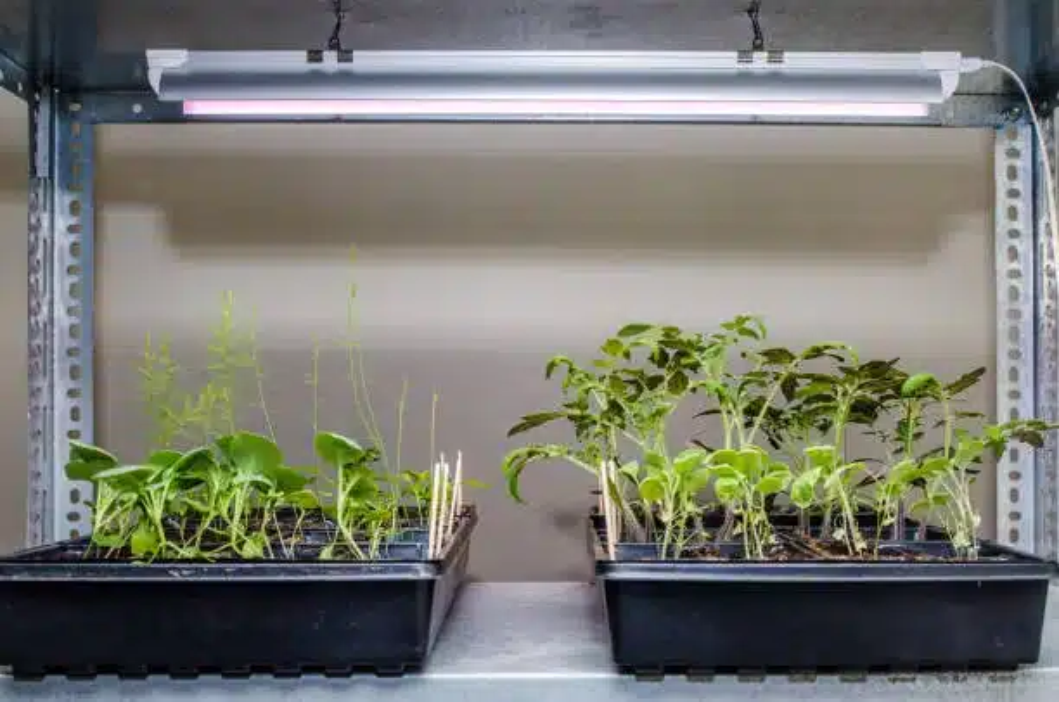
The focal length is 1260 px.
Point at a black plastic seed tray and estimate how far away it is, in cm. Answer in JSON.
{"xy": [822, 611], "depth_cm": 79.4}
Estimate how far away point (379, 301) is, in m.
1.154
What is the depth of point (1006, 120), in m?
1.084
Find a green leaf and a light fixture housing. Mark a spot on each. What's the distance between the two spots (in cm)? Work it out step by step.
Green leaf: pixel (525, 460), depth ≈ 92.3 cm
Light fixture housing: pixel (549, 85), depth ≈ 89.4 cm
Offset in the image plane ≈ 26.9 cm
Depth offset = 92.3 - 89.4 = 2.9 cm
Straight-line distance = √(offset in the image plane² + depth offset²) = √(26.9² + 2.9²) = 27.1 cm
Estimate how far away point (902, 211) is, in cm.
115.9
